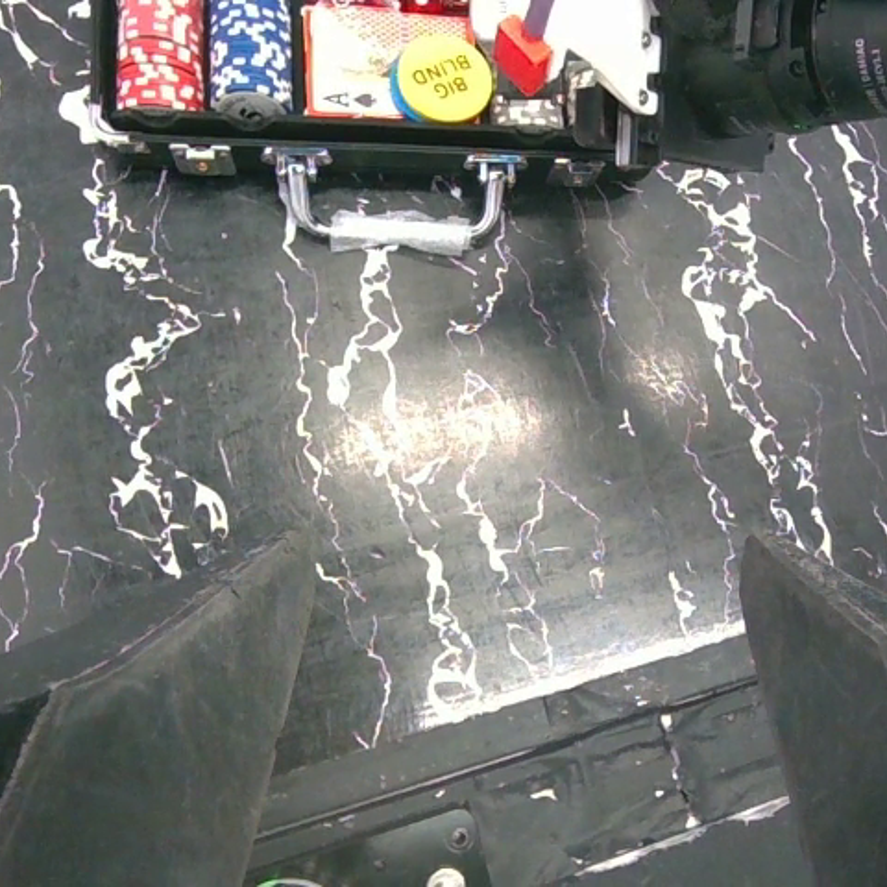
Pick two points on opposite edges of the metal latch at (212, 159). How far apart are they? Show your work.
Actual size ≈ 2.8 cm
Endpoints: (174, 159), (233, 159)
Size in the image = 233 - 174 = 59 px
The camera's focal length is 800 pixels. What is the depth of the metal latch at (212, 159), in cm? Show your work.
Depth = focal length × actual size / size in the image = 800 × 2.8 / 59 = 38.0 cm
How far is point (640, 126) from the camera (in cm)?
30.8
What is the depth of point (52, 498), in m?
0.385
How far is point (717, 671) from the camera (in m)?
0.445
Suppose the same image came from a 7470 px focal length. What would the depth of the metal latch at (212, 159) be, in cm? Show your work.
Depth = focal length × actual size / size in the image = 7470 × 2.8 / 59 = 354.5 cm
